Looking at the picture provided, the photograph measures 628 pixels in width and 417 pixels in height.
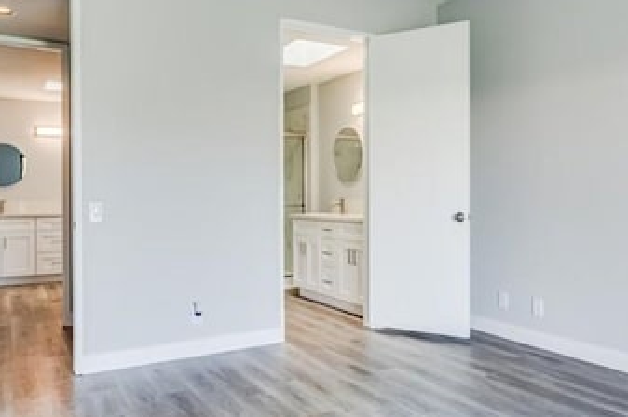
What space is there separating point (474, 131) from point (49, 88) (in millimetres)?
5125

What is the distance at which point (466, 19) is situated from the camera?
14.4 ft

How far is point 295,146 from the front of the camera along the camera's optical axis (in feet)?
23.6

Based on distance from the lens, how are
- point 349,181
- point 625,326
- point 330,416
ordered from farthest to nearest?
point 349,181
point 625,326
point 330,416

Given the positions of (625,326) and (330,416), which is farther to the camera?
(625,326)

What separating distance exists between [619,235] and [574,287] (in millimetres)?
468

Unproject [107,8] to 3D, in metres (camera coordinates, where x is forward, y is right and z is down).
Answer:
(3.38, -1.28, -1.24)

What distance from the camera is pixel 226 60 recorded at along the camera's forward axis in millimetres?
3763

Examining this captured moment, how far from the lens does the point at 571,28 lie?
3567 mm

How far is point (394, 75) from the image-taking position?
4.29 meters

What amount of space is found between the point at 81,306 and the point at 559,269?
10.0 ft

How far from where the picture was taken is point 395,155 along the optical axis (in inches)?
169

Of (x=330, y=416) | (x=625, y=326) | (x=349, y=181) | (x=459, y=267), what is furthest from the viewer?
(x=349, y=181)

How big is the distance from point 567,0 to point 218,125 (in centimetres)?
247

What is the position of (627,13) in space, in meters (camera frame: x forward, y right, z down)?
(3.24, 1.88, -1.17)

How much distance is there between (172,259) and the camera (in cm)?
362

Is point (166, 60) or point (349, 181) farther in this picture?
point (349, 181)

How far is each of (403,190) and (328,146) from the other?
8.30 ft

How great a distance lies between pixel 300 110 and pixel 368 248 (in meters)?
3.26

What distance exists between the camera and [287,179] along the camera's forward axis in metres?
7.23

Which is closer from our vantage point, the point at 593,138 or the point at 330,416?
the point at 330,416

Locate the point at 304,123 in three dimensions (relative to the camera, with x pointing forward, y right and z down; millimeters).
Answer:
(7106, -117, -1108)

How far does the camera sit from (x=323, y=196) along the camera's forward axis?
6737 millimetres
